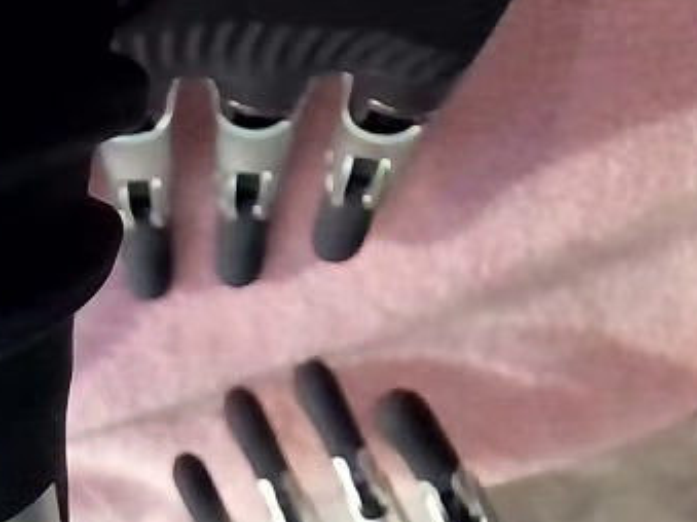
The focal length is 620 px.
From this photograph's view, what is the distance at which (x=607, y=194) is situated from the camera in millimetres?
215

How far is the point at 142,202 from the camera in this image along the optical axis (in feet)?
0.470

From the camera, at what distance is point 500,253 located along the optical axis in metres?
0.219

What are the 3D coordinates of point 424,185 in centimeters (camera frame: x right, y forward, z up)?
(2.1, 19.6, 2.1)

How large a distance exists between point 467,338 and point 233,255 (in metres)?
0.105

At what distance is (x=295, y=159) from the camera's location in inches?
6.34

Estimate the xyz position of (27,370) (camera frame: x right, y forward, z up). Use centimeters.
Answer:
(-3.6, 6.3, -1.2)

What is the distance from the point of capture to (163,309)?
173 millimetres

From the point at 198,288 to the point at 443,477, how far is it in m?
0.090

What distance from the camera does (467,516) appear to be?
17.9 centimetres

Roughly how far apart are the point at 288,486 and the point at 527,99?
130 mm

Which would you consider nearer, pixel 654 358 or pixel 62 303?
pixel 62 303

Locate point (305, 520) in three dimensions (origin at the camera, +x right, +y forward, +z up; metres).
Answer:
(-0.013, 0.189, -0.083)

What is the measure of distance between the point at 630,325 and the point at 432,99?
0.167 m

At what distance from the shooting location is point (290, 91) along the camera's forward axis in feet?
0.351

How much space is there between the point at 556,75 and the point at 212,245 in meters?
0.101

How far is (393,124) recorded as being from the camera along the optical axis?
0.425 feet

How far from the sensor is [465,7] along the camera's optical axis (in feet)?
0.315

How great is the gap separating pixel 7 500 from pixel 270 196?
0.353 ft
